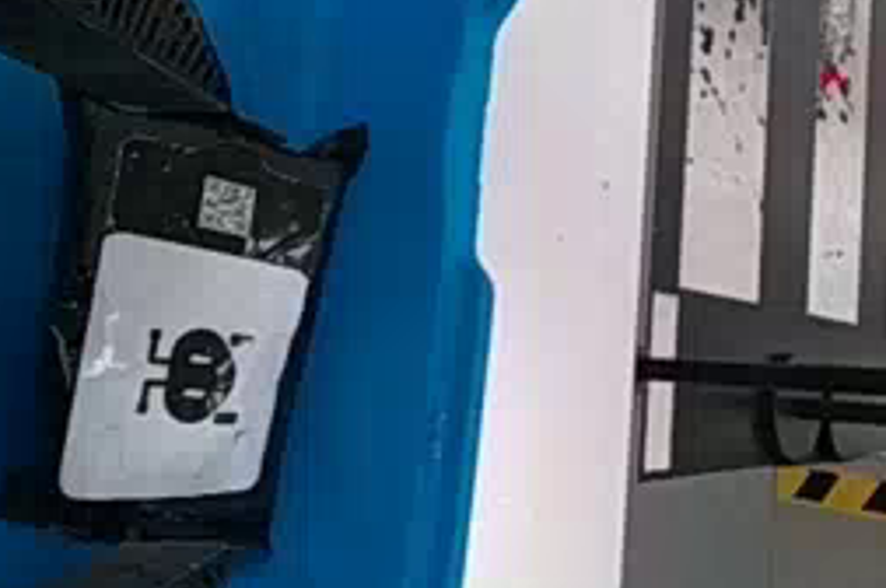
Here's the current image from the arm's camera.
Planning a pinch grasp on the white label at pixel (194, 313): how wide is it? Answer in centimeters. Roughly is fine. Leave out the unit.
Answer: 5
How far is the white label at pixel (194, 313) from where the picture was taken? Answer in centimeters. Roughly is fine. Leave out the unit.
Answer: 20
